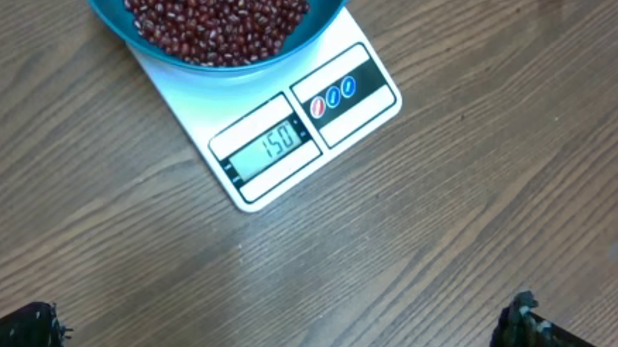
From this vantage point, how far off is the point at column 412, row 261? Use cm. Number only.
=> 36.3
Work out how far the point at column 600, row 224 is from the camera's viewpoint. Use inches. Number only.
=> 15.6
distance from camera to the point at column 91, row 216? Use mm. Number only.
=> 321
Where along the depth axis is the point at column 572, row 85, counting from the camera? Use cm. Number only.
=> 40.5
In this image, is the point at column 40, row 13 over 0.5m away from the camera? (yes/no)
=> no
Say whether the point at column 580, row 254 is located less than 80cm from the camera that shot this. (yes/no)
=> yes
